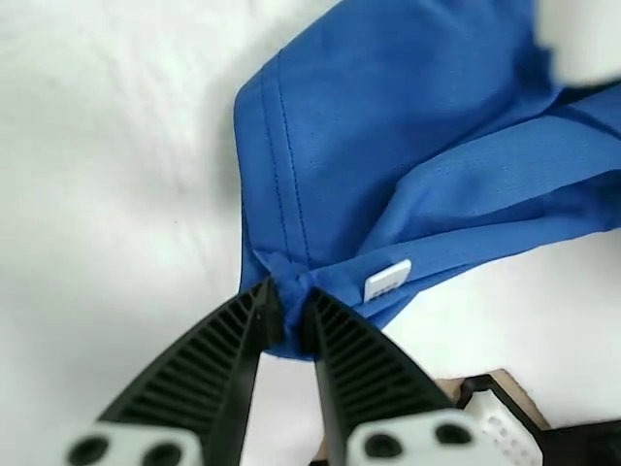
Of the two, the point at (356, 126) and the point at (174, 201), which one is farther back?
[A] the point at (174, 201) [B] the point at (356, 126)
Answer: A
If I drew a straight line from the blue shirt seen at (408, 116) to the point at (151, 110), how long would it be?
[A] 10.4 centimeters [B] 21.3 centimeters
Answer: A
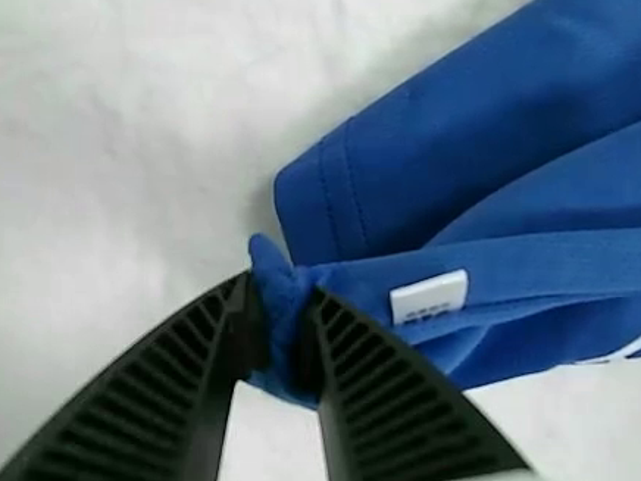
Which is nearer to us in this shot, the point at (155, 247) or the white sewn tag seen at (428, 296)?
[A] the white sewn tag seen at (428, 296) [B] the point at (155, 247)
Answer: A
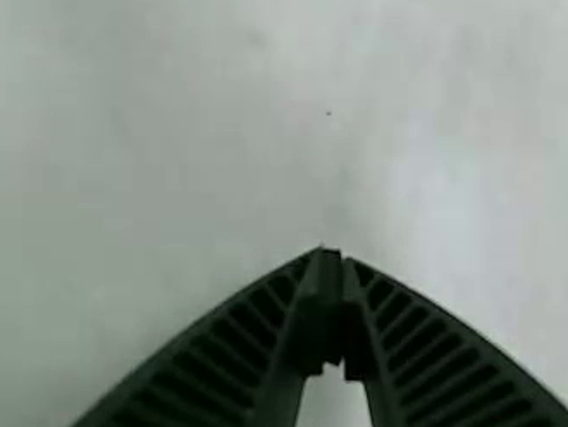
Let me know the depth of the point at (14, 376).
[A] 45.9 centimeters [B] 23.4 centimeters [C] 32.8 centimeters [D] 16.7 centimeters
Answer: D
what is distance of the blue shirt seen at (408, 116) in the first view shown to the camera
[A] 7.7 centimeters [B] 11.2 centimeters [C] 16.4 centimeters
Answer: C
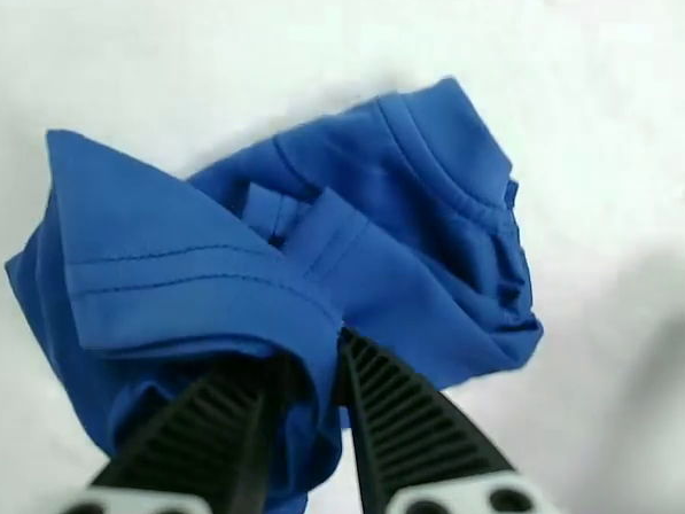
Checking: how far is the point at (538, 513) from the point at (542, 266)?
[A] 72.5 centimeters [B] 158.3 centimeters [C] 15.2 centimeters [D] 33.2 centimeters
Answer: C
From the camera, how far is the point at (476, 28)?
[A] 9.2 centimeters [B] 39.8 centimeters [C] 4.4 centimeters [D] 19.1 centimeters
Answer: D
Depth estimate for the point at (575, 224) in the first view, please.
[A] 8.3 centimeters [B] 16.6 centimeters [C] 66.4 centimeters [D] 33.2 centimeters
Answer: B
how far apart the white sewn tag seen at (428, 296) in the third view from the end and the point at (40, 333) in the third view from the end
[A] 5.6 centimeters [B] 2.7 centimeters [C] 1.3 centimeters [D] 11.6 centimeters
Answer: D
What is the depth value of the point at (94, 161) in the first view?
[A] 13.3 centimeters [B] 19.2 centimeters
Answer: B
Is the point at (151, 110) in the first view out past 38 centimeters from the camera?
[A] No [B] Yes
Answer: A
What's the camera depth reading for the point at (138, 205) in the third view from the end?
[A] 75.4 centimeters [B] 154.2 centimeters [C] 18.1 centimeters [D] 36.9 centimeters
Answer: C
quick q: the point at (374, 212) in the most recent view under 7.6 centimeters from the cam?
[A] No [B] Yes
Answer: A
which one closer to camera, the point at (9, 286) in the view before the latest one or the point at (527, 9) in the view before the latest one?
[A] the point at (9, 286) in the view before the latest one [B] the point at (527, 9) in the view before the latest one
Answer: B
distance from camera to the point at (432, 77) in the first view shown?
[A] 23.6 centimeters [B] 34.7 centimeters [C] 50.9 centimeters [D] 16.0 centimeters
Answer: D
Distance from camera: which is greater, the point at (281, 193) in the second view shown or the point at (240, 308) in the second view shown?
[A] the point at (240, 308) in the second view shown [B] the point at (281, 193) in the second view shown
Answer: B
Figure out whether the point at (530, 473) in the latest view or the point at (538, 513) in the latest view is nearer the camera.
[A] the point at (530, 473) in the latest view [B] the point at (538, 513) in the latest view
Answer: B
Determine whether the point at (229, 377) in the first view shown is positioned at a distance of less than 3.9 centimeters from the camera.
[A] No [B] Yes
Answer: A
